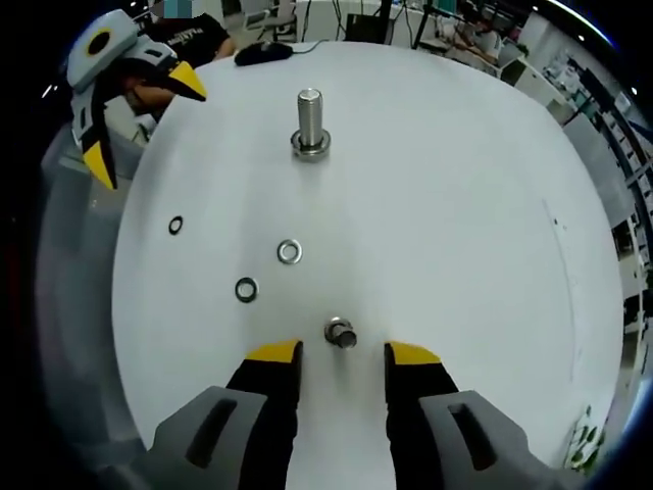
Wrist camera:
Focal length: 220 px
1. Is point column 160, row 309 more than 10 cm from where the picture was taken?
Yes
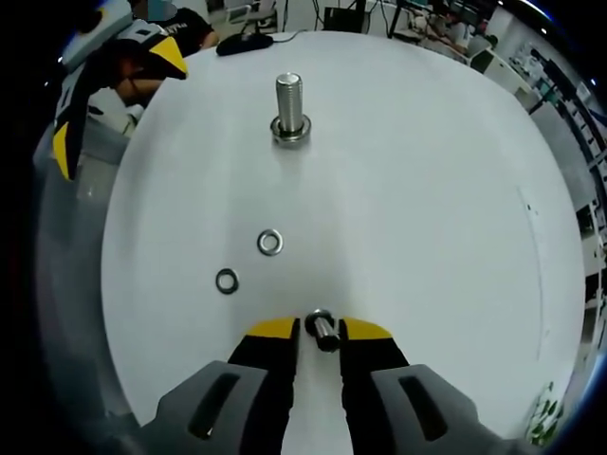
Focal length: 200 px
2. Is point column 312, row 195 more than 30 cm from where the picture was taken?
No
